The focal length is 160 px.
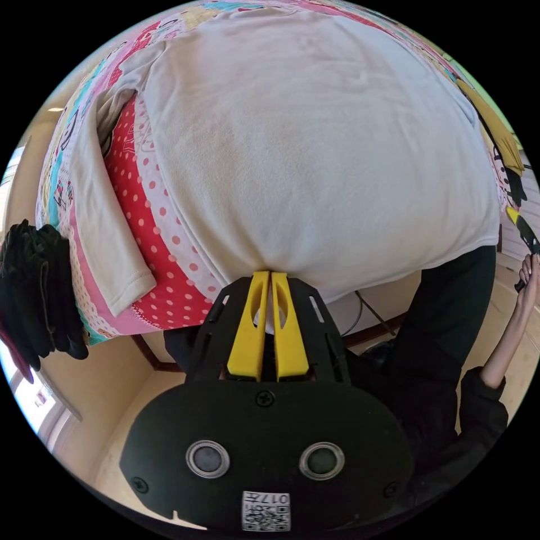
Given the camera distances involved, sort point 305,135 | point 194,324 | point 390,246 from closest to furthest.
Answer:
point 305,135
point 390,246
point 194,324

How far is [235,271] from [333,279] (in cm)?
9.2

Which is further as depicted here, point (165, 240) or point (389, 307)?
point (389, 307)

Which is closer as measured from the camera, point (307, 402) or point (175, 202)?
point (307, 402)

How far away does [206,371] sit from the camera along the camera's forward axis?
0.058m

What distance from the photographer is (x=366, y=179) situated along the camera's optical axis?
0.322 ft

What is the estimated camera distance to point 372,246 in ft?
0.403

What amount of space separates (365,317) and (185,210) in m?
0.967

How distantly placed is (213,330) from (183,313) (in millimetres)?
119

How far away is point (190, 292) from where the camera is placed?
15.0 cm

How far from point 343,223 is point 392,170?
68 millimetres

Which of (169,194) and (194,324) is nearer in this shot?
(169,194)

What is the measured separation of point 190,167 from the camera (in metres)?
0.095

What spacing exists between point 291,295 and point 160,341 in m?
1.329

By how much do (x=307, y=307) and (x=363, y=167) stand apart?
0.116 m

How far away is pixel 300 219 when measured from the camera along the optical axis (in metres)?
0.114

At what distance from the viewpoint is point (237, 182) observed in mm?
102

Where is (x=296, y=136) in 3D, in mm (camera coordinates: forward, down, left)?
(90, -104, -18)

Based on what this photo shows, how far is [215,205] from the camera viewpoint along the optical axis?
108 mm

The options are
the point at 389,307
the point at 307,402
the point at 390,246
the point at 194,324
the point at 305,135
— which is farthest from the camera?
the point at 389,307

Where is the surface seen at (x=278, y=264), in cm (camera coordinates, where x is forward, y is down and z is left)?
(13.2, -1.0, -0.5)

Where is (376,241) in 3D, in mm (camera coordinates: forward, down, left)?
(120, -31, -92)

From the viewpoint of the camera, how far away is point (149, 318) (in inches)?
6.63
